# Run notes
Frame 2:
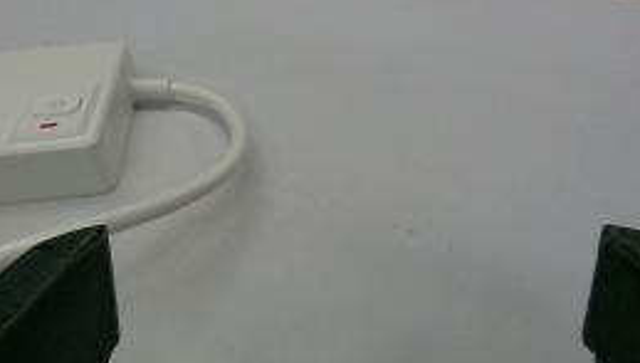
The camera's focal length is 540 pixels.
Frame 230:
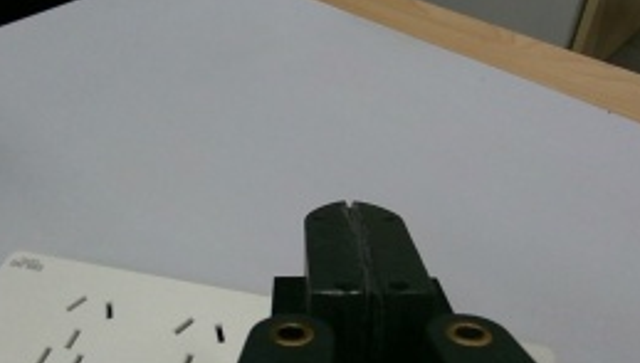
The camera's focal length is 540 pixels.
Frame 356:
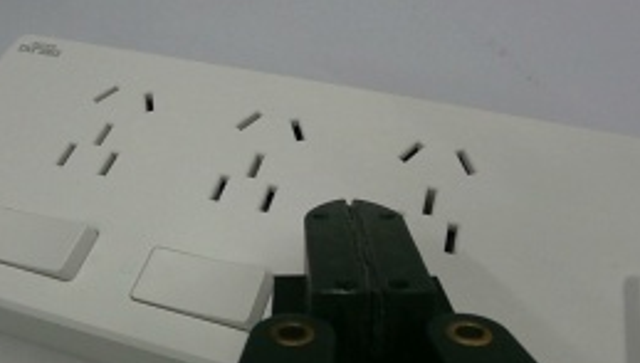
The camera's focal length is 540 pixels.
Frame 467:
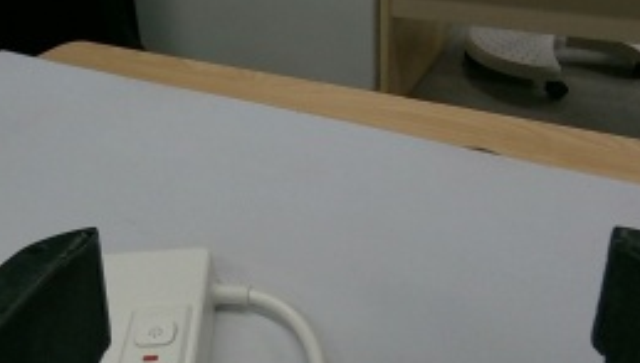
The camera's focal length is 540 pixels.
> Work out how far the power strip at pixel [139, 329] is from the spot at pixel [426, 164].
230 mm
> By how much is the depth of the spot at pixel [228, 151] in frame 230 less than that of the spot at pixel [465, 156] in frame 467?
90 mm
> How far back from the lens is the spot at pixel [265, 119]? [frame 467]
452 mm
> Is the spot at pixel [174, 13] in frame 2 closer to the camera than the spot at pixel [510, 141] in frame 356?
no
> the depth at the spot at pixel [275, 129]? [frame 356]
143 mm
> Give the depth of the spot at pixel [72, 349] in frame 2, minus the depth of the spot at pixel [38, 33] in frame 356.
-135 mm
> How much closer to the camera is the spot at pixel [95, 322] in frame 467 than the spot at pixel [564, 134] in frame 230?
226 mm
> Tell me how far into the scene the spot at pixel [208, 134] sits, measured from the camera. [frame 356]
142 mm
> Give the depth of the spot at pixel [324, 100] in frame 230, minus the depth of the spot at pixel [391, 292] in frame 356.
264 mm
